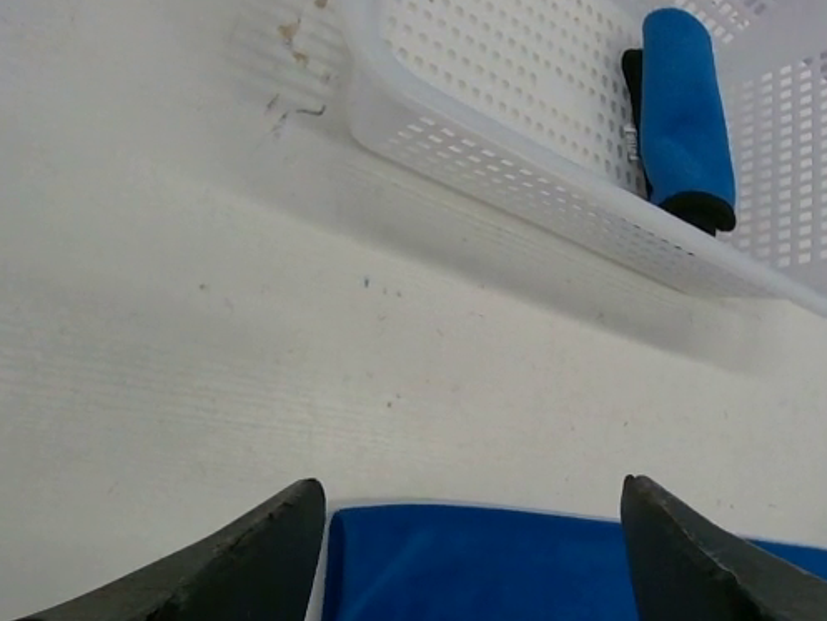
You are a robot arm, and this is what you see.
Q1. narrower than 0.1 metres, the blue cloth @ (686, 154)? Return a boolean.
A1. True

